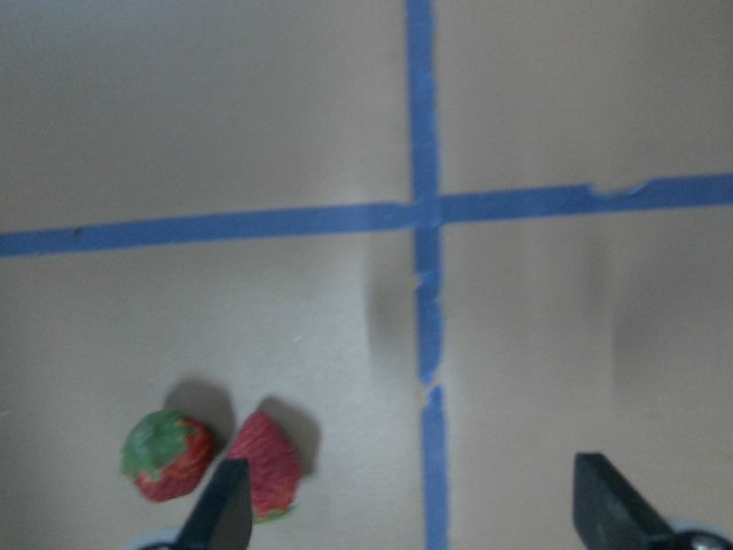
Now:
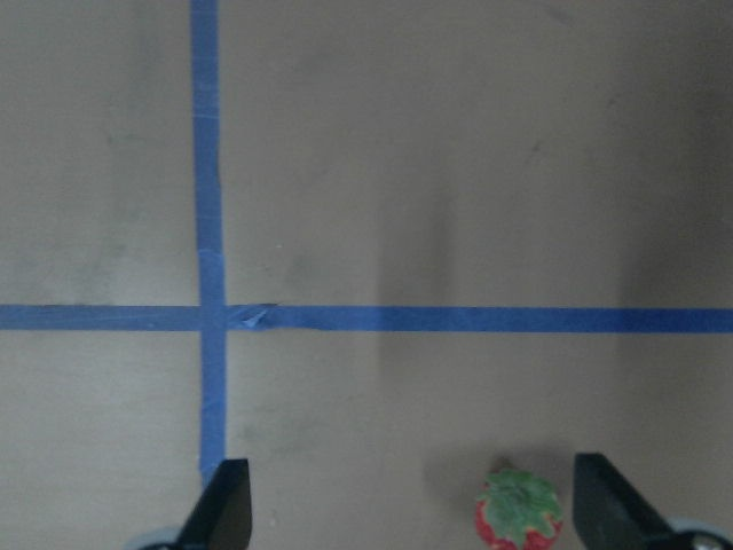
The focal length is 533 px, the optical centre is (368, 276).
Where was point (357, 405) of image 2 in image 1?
out of view
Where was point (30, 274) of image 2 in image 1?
out of view
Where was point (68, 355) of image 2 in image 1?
out of view
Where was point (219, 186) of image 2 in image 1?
out of view
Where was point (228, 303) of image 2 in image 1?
out of view
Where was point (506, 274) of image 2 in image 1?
out of view
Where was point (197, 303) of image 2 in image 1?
out of view
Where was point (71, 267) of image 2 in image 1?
out of view
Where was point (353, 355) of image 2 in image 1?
out of view
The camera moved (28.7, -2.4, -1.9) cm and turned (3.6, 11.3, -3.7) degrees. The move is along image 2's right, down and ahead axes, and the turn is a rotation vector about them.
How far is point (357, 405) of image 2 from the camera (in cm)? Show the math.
Same point in image 1: out of view, so can't triangulate
Depth: about 21.3 cm
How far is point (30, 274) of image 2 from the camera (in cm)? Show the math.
Same point in image 1: out of view, so can't triangulate
Depth: about 20.5 cm
